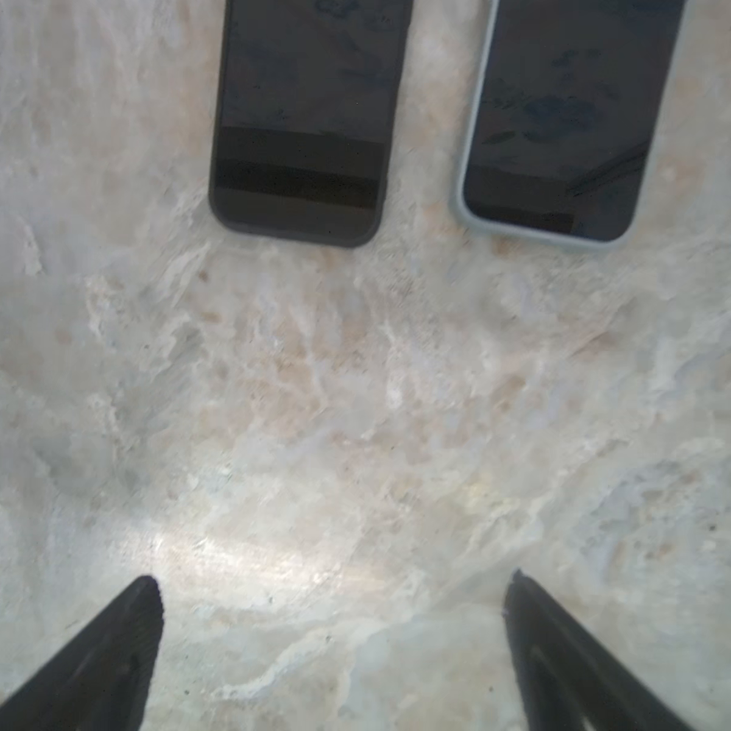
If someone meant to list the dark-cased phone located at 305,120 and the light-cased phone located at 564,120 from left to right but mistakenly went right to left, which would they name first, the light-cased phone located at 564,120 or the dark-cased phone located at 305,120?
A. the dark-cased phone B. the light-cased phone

B. the light-cased phone

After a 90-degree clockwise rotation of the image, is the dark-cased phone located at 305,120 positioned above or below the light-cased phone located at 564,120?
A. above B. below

A. above

